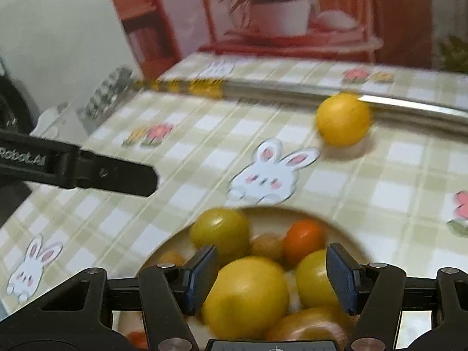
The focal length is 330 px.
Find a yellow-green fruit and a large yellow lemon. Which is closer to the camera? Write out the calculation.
Yellow-green fruit: pixel (225, 227), depth ≈ 24.0 cm
Large yellow lemon: pixel (342, 114), depth ≈ 32.1 cm
Depths: 24.0 < 32.1
Closer: yellow-green fruit
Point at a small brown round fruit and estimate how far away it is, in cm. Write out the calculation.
Location: (269, 243)
Edges: (252, 240), (282, 249)
Apparent size = √((282 − 252)² + (249 − 240)²) = 31 px
Real size ≈ 2.4 cm
Depth = focal length × real size ÷ apparent size = 330 × 2.4 ÷ 31 = 25.5 cm
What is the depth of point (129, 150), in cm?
44.4
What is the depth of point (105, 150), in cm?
46.3
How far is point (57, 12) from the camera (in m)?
1.067
